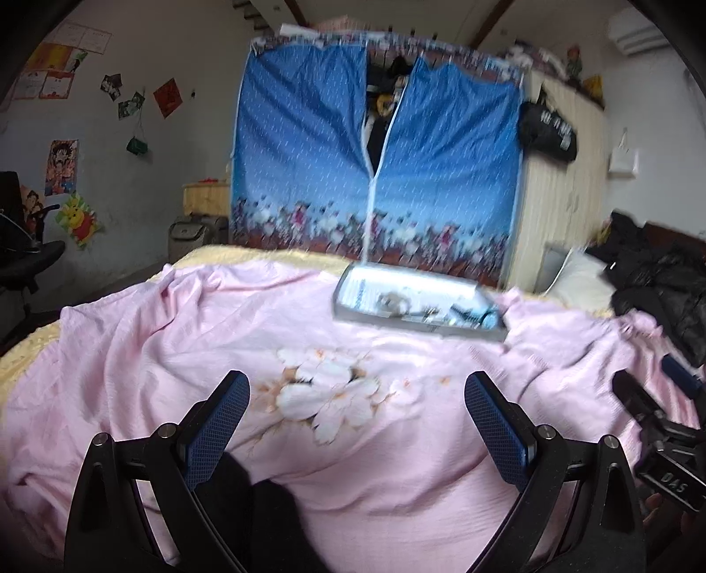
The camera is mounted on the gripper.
Q: What distance is point column 443, row 215 from the camera at?
A: About 121.5 cm.
Q: So how far away from us is point column 331, row 226 in this picture?
A: About 129.3 cm.
Q: Now find how far point column 525, row 180 is from point column 341, row 140.
A: About 100.4 cm.
Q: Let me know the depth of point column 187, row 243.
A: About 126.5 cm.
Q: What's the camera's distance to point column 377, row 95?
A: About 109.4 cm.
